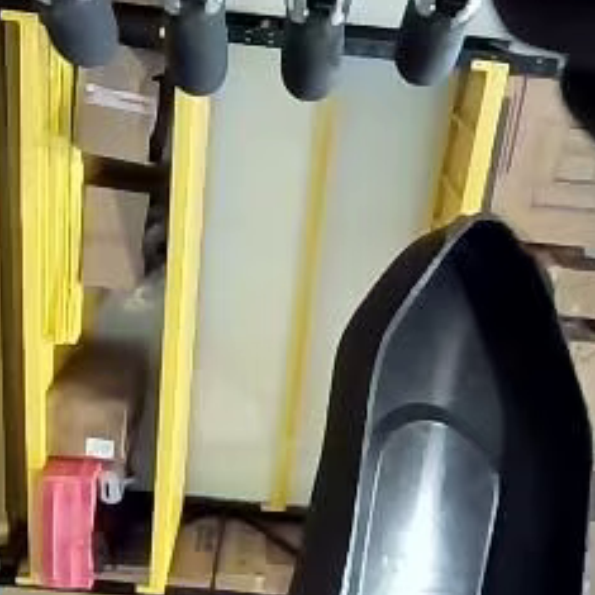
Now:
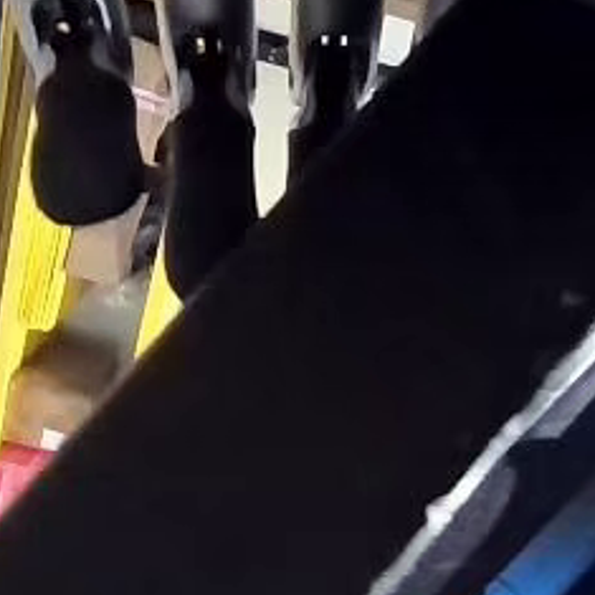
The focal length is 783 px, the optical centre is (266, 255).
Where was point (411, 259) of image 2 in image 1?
moved
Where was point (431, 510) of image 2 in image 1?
moved
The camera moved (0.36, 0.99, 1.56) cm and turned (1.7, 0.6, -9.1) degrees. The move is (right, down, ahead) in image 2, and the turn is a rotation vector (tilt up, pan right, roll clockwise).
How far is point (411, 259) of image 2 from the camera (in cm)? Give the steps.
In image 1: it moved, so can't triangulate
Estimated depth ≈ 7.7 cm
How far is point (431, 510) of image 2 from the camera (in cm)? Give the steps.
In image 1: it moved, so can't triangulate
Estimated depth ≈ 8.8 cm
